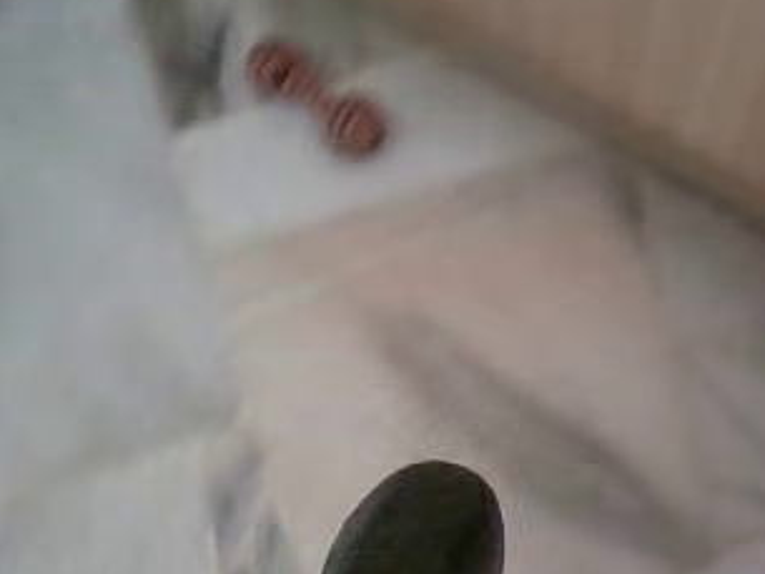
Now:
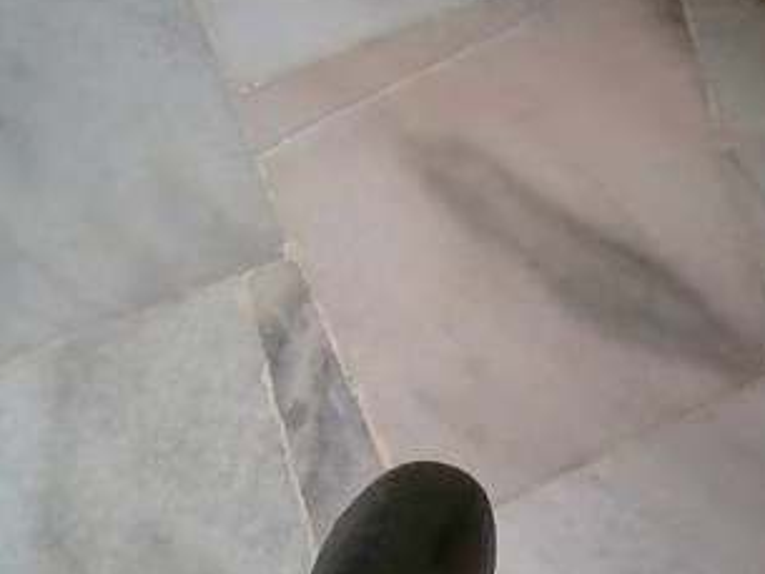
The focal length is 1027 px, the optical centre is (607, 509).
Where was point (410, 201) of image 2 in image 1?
[369, 375]
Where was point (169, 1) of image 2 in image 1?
[149, 165]
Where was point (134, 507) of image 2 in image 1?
out of view
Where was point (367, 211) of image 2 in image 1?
[326, 382]
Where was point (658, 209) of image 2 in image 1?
[610, 397]
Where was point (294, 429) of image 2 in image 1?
out of view
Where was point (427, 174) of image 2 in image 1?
[388, 349]
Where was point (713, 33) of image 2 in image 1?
[670, 234]
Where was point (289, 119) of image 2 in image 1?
[257, 286]
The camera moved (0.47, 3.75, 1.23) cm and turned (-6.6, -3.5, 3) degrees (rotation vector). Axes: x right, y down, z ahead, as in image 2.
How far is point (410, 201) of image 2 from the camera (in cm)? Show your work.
In image 1: (369, 375)
Lens distortion: small
With the camera's turn undone = (369, 375) rotated by (6.6, 3.5, -3) degrees = (420, 266)
Shift in y = 266 - 201 = 65 px
Pixels from centre = 266 - 509 = -243 px
Depth = (focal length * move down - pixels from centre * move ahead) / shift = (1027 * 3.75 - (-243) * 1.23) / 65 = (3851.25 - (-298.89)) / 65 = 4150.14 / 65 = 63.8 cm
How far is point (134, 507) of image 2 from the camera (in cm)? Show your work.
In image 1: out of view, so can't triangulate
Depth by eye ≈ 56.6 cm
